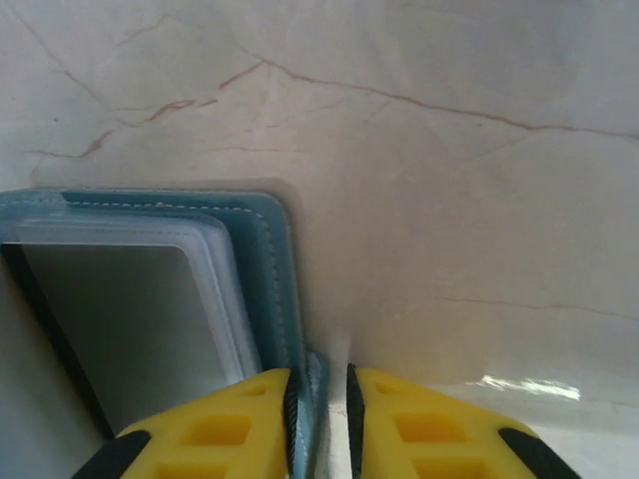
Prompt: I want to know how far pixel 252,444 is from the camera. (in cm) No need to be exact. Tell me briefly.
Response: The range from the camera to pixel 252,444 is 6 centimetres.

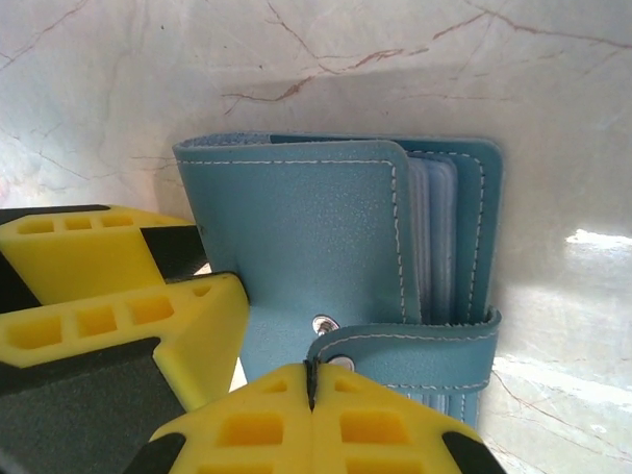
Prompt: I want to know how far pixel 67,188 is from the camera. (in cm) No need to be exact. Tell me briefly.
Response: The range from the camera to pixel 67,188 is 18 centimetres.

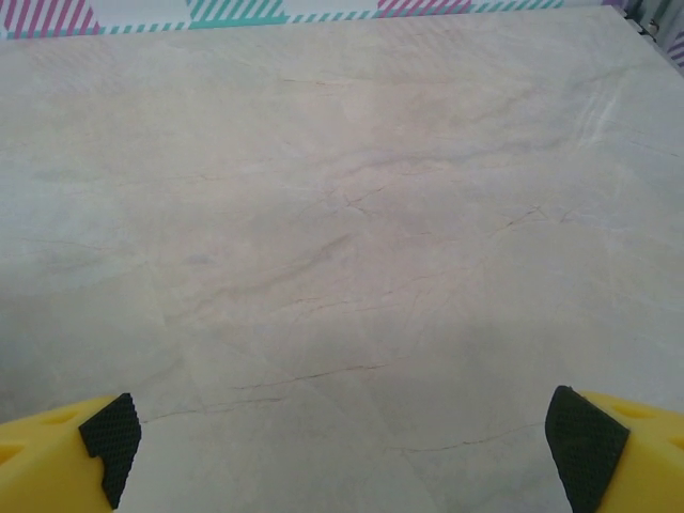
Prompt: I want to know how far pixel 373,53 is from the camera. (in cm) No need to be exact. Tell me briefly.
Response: The range from the camera to pixel 373,53 is 33 centimetres.

